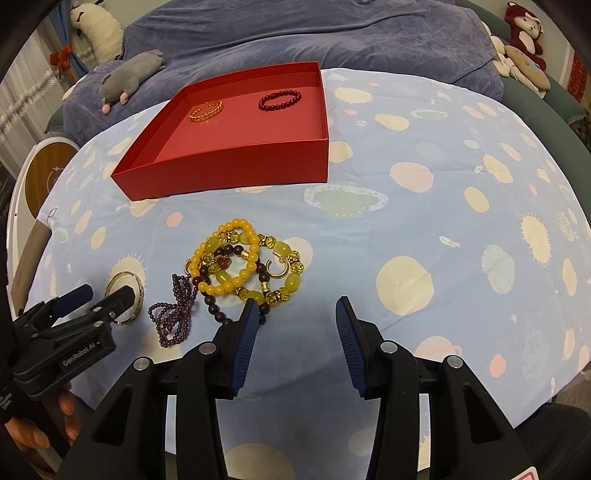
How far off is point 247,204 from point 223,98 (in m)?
0.273

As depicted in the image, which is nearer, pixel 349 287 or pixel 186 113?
pixel 349 287

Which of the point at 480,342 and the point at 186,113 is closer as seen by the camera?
the point at 480,342

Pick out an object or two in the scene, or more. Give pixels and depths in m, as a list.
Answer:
- blue planet-print cloth (443, 221): 0.174 m

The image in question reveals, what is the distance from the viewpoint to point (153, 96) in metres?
0.675

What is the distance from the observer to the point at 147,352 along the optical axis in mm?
147

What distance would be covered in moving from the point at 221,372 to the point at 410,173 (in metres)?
0.228

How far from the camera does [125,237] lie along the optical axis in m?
0.207

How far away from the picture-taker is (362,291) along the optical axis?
0.156 m

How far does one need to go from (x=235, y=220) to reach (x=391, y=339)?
0.494ft

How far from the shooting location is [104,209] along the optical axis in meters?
0.237

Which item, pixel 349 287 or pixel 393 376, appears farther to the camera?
pixel 349 287

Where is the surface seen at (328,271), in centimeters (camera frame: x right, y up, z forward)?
(2.3, -1.7, 16.7)

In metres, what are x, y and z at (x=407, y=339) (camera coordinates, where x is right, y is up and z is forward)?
(0.075, -0.062, 0.135)

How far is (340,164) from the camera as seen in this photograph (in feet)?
0.708

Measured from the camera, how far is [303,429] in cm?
11.5

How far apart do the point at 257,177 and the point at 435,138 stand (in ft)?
0.748

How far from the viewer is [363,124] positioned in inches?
9.75
